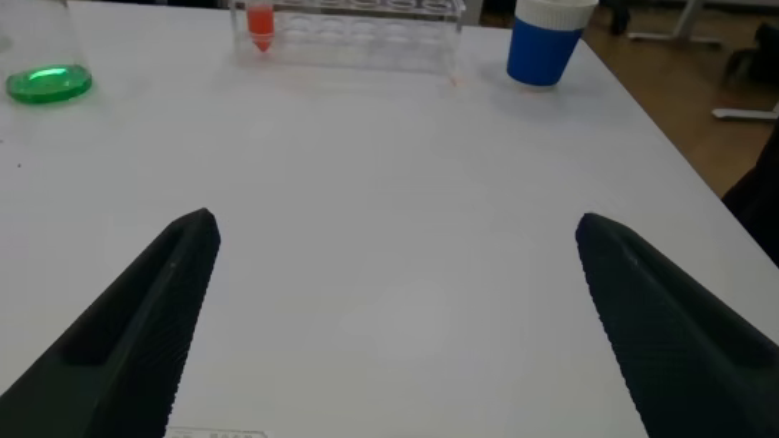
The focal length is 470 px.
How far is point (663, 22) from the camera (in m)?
2.904
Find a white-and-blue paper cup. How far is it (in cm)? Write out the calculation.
Pixel: (553, 13)
Edges: (513, 30), (577, 39)
Size in pixels = sqrt((577 - 513)^2 + (39 - 30)^2) = 65 px
True size ≈ 6.2 cm
Depth = focal length * true size / size in pixels = 470 * 6.2 / 65 = 44.8 cm
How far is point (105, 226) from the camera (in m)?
0.315
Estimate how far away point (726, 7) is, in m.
3.152
